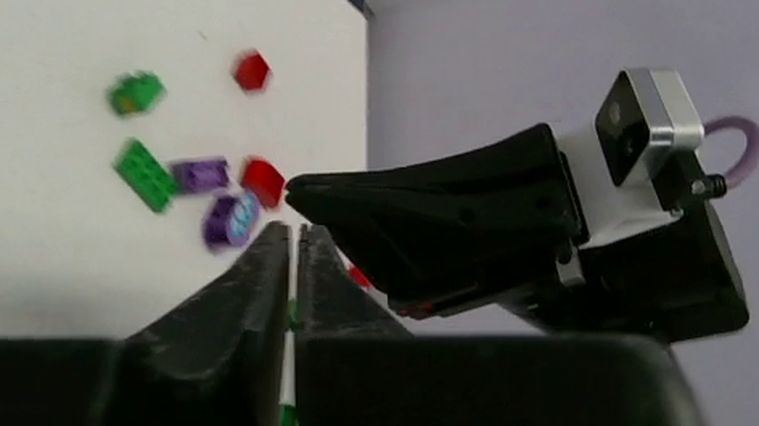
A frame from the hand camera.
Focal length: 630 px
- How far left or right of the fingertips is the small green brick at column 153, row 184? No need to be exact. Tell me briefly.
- About 0.14 metres left.
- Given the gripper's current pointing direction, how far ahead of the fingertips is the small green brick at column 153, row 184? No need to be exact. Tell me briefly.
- About 0.25 metres along the axis.
